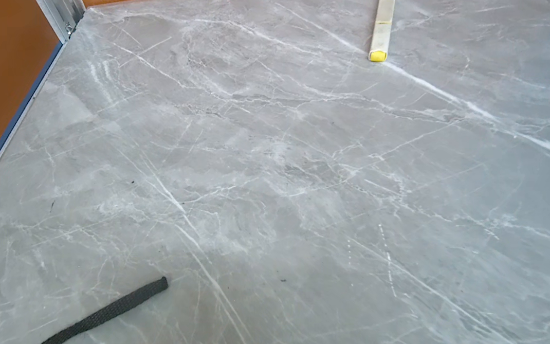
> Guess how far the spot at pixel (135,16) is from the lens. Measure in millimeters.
392 millimeters.
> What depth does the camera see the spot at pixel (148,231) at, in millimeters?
226 millimeters.
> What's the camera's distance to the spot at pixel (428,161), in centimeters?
24.6 centimeters.
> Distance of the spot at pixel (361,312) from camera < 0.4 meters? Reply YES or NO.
YES.
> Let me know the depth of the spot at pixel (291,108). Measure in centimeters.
28.3 centimeters.
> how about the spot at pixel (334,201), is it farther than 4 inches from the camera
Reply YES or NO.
YES.
